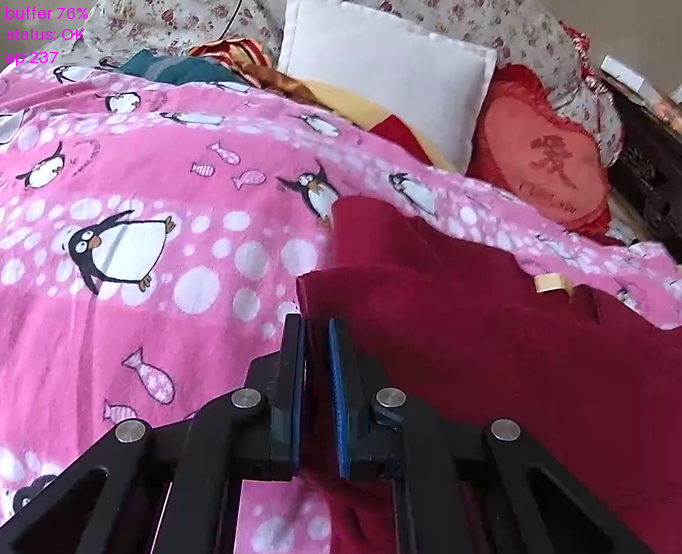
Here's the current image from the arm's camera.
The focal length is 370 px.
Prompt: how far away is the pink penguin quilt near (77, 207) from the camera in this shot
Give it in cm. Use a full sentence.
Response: The pink penguin quilt near (77, 207) lies at roughly 15.6 centimeters from the camera.

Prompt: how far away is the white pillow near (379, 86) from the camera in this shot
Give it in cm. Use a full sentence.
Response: Measured from the camera, the white pillow near (379, 86) is 53.2 centimeters away.

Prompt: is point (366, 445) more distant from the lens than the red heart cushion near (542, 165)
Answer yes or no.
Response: no

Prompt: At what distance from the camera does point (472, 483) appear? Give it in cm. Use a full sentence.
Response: Seen from the camera, point (472, 483) lies at a depth of 6.9 centimeters.

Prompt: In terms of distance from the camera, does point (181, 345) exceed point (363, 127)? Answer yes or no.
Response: no

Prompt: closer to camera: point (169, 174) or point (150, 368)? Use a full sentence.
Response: Of the two, point (169, 174) and point (150, 368), the one nearest the camera is point (150, 368).

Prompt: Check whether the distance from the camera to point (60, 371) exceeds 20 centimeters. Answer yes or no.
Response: no

